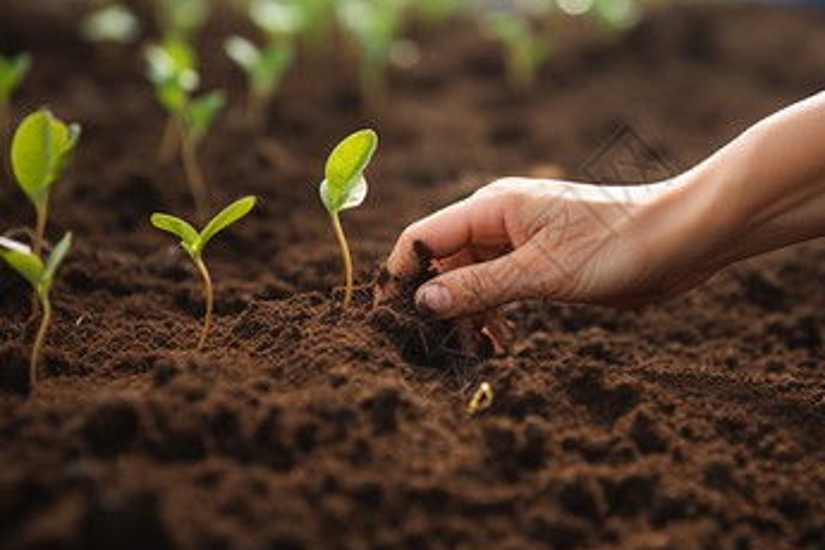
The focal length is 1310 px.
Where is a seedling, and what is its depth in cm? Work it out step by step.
Location: (182, 111)
Edges: (170, 39), (202, 216)
Size in pixels = sqrt((202 - 170)^2 + (216 - 39)^2) = 180 px
Physical size: about 10.0 cm
Distance from the camera = focal length * physical size / size in pixels = 1310 * 10.0 / 180 = 72.8 cm
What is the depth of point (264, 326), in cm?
55.3
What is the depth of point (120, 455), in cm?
45.9
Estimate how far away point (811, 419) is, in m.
0.535
